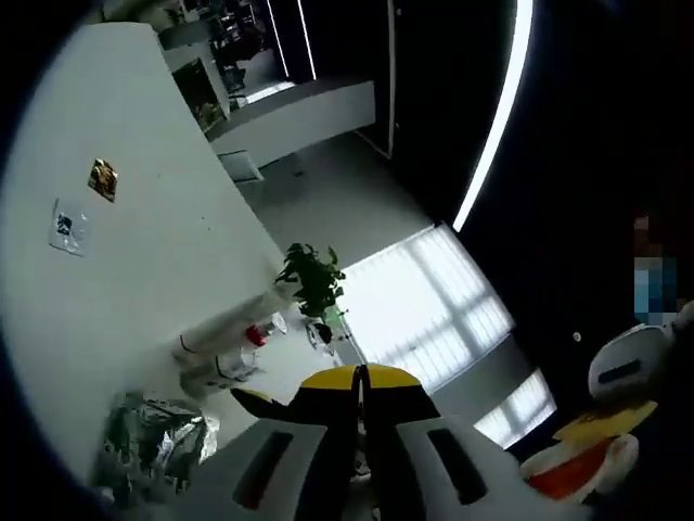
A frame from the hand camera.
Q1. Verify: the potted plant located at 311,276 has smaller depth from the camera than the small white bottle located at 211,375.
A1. No.

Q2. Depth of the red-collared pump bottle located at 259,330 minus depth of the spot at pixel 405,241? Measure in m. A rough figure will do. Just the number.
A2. -2.60

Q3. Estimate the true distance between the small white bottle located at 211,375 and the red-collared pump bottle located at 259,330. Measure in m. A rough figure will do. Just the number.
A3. 0.10

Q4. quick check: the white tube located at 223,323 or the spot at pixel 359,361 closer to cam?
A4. white tube located at 223,323

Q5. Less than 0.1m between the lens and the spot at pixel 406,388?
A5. Yes.

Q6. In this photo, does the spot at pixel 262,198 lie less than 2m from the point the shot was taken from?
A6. No.

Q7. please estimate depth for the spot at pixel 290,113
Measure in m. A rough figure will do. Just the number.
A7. 2.35

